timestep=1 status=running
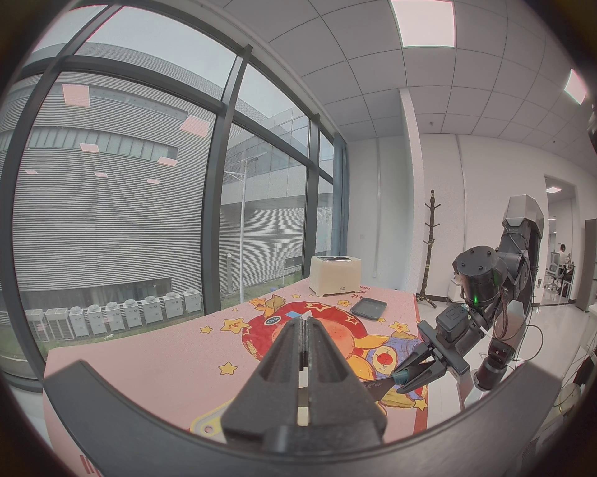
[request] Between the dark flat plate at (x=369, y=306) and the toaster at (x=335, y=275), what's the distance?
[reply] My estimate is 0.20 metres.
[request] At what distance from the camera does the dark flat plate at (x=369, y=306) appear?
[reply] Approximately 0.54 metres.
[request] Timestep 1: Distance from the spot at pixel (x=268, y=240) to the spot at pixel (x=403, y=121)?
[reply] Estimated: 2.38 metres.
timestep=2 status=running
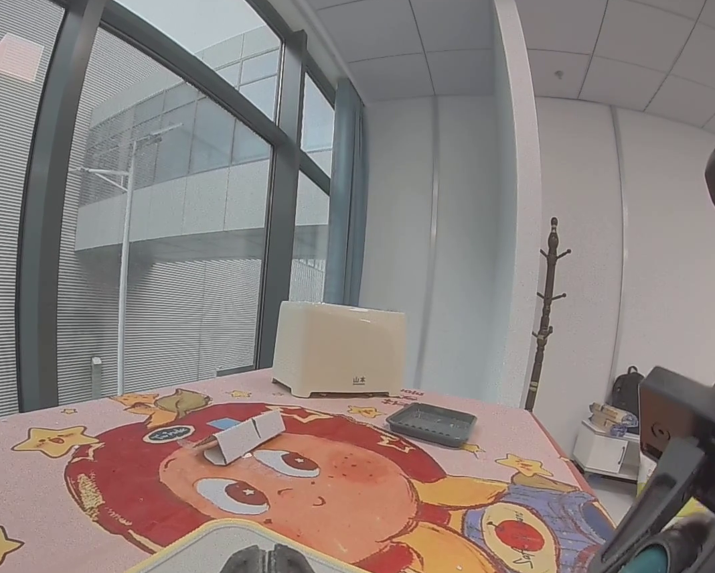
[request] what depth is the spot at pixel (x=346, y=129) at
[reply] Estimated at 2.81 metres.
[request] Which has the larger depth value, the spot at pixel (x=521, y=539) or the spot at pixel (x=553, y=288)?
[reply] I think the spot at pixel (x=553, y=288).
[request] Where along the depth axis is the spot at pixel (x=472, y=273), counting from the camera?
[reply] Somewhere near 2.80 metres.
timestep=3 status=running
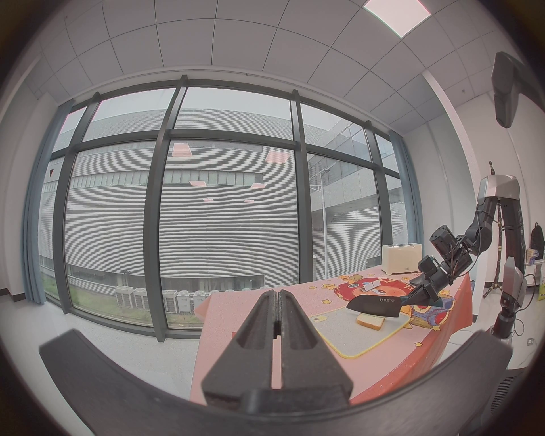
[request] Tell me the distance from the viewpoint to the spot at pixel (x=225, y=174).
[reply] Around 1.40 metres.
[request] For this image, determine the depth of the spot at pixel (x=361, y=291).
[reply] The depth is 0.52 metres.
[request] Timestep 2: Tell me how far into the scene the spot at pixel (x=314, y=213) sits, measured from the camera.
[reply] It's roughly 2.75 metres from the lens.
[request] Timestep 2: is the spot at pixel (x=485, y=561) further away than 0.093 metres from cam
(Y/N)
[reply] Y
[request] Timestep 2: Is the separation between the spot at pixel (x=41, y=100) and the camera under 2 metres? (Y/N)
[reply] Y
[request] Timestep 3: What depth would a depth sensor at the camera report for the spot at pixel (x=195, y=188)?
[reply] 1.31 metres or so.
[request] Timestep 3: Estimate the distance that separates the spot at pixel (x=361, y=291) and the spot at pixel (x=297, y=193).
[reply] It's about 1.21 metres.
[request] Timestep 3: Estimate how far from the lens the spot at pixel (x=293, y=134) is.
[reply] 1.66 metres.
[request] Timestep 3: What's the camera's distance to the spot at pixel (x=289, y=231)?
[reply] It's 1.52 metres away.
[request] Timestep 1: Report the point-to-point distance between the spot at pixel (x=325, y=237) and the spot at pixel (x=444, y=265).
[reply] Just about 2.03 metres.
